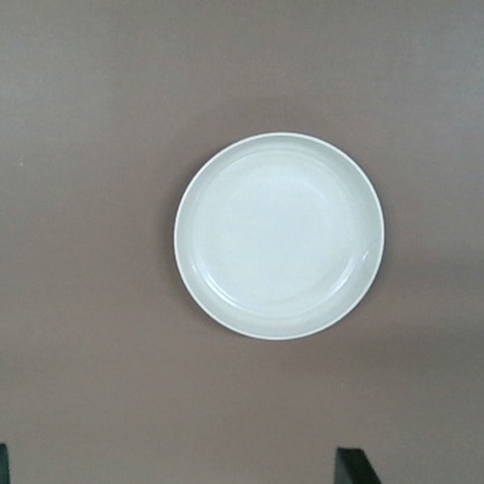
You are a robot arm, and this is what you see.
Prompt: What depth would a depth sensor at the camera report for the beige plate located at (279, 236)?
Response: 0.540 meters

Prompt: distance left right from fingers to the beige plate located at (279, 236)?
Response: 0.078 meters right

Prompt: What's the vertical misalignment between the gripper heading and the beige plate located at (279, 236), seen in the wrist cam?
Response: 0.038 meters up

